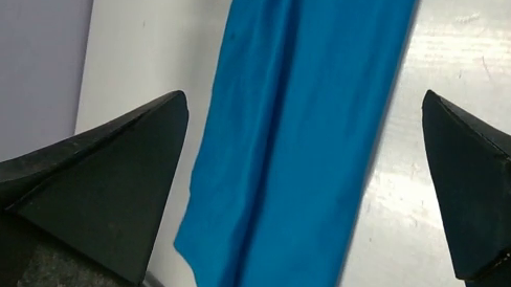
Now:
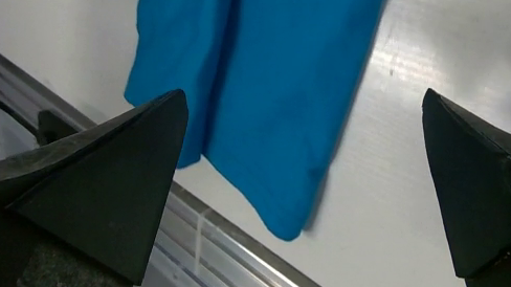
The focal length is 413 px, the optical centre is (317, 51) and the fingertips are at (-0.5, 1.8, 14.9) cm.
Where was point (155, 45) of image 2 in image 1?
[202, 205]
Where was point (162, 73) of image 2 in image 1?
[206, 229]
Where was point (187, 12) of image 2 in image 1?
[229, 181]
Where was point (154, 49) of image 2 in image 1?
[201, 208]
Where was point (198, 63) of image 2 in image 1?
[234, 223]
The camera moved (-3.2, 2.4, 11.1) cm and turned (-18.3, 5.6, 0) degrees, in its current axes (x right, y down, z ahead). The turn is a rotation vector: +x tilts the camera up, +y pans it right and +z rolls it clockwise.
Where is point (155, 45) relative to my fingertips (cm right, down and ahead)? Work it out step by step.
In image 1: (202, 205)
Lens distortion: small
Without the rotation = (202, 205) rotated by (18.3, -5.6, 0) degrees = (166, 69)
Parallax in y = 69 − 45 = 24 px
Pixels from centre = 69 − 51 = 18 px
Depth = (focal length × move down − pixels from centre × move ahead) ÷ parallax = (413 × 2.4 − 18 × 11.1) ÷ 24 = (991.2 − 199.8) ÷ 24 = 791.4 ÷ 24 = 33.0 cm
Right of the camera = (x − centre x) × depth ÷ focal length = (155 − 317) × 33.0 ÷ 413 = -12.9 cm
Down from the camera = (y − centre y) × depth ÷ focal length = (45 − 51) × 33.0 ÷ 413 = -0.5 cm
From the fingertips = (right, down, depth) − fingertips = (-12.9, -0.5, 33.0) − (-0.5, 1.8, 14.9) = (-12.4, -2.3, 18.1) cm
Between the fingers? no
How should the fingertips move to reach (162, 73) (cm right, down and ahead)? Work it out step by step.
In image 1: (206, 229)
Lens distortion: small, but the point shifts too little to triangulate reliably
Depth ≈ 32.9 cm
Right of the camera = (x − centre x) × depth ÷ focal length = (162 − 317) × 32.9 ÷ 413 = -12.3 cm
Down from the camera = (y − centre y) × depth ÷ focal length = (73 − 51) × 32.9 ÷ 413 = 1.8 cm
From the fingertips = (right, down, depth) − fingertips = (-12.3, 1.8, 32.9) − (-0.5, 1.8, 14.9) = (-11.8, 0.0, 18.0) cm
Between the fingers? no
